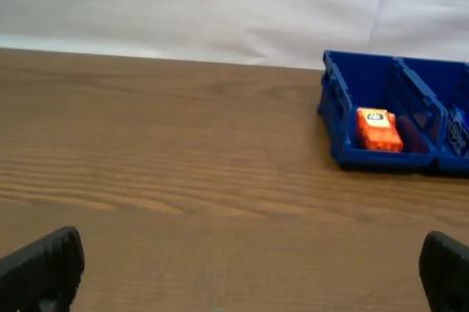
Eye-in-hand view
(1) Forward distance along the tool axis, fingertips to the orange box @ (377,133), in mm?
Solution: about 269 mm
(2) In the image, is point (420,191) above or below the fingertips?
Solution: above
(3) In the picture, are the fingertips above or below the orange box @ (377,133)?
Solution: below
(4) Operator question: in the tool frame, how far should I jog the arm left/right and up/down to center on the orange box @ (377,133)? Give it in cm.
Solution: right by 13 cm / down by 10 cm
